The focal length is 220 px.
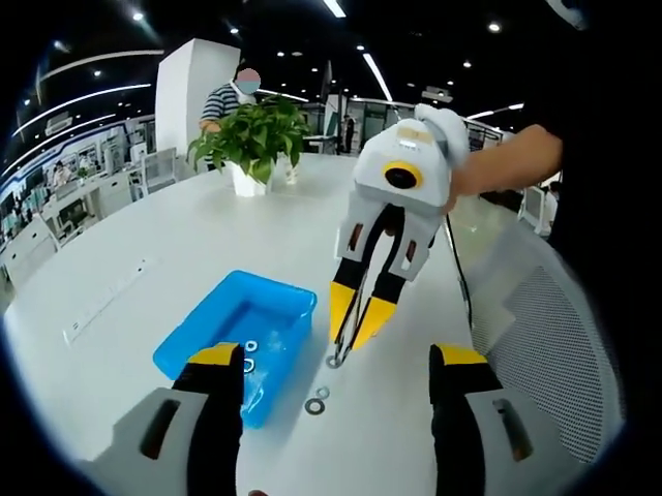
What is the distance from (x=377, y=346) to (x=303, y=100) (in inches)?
236.66

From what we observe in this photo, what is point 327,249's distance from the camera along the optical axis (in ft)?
1.413

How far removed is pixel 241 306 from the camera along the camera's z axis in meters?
0.273

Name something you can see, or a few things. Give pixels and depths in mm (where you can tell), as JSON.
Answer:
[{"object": "potted plant", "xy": [251, 132], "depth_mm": 502}, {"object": "tweezers", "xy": [344, 339]}, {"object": "table", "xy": [393, 434]}, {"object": "washer", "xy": [333, 362], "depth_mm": 223}]

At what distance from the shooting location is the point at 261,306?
277 mm

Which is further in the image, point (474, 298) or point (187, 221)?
point (187, 221)

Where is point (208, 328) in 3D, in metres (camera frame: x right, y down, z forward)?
(-0.152, 0.095, 0.218)

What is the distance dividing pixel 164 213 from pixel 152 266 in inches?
12.63

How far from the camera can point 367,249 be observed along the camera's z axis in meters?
0.184

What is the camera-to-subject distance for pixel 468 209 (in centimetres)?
349.5

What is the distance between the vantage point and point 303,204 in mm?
636

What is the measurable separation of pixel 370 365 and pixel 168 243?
0.484 metres

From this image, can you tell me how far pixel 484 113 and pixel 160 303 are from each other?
22.235 feet

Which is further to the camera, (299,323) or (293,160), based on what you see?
(293,160)

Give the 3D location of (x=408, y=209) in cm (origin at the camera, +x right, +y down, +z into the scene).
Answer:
(6.1, -3.3, 17.6)

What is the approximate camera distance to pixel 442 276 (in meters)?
0.376

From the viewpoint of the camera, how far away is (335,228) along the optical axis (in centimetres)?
51.1

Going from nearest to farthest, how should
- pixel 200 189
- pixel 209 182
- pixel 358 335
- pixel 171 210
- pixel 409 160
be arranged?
pixel 409 160 < pixel 358 335 < pixel 171 210 < pixel 200 189 < pixel 209 182
